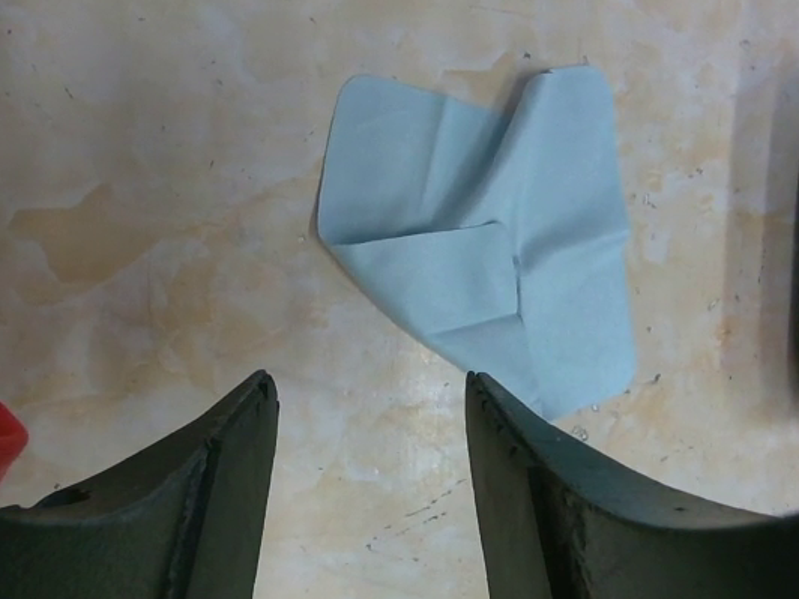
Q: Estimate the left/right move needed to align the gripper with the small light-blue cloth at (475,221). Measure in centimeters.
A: right 3.8 centimeters
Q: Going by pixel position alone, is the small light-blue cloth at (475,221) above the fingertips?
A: yes
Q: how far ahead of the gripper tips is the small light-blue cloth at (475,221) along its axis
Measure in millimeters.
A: 85 millimeters
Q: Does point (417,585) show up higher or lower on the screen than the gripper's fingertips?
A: lower
